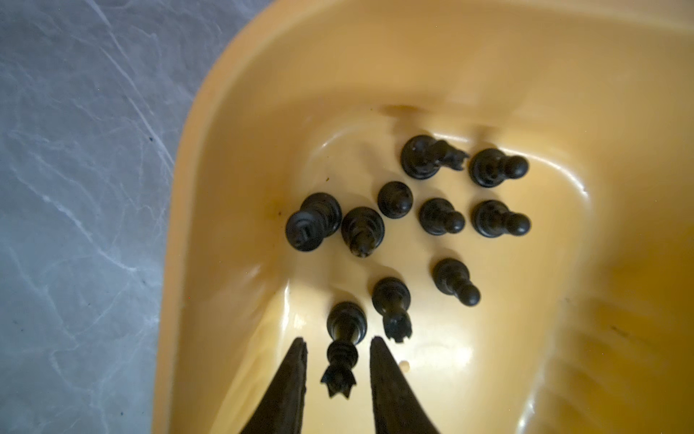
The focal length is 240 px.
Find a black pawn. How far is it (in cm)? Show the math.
Location: (495, 222)
Endpoints: (472, 218), (528, 218)
Size in the image = 528 - 472 = 56 px
Physical size ≈ 2.2 cm
Depth = focal length * physical size / size in the image = 240 * 2.2 / 56 = 9.4 cm
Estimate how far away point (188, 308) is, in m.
0.062
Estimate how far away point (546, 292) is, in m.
0.113
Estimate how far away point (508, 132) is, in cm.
10.0
